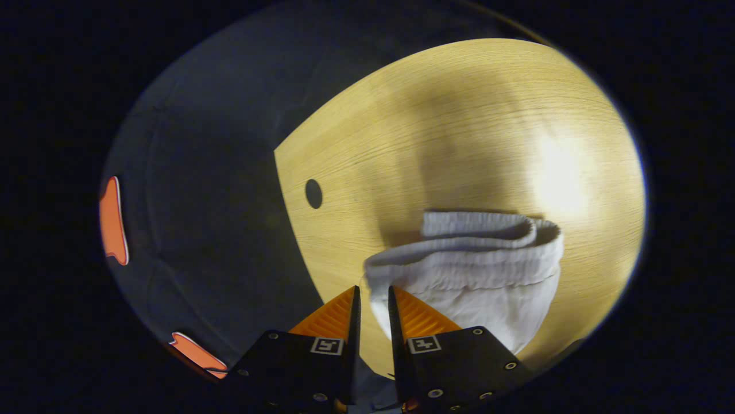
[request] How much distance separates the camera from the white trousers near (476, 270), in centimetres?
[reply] 14.0 cm
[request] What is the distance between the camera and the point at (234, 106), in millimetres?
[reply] 258 mm
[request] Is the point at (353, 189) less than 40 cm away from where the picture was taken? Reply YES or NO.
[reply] YES
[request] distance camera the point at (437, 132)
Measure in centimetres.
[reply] 16.7 cm
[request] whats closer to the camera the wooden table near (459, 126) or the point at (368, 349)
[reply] the wooden table near (459, 126)
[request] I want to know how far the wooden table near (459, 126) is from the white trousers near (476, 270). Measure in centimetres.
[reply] 15.8 cm
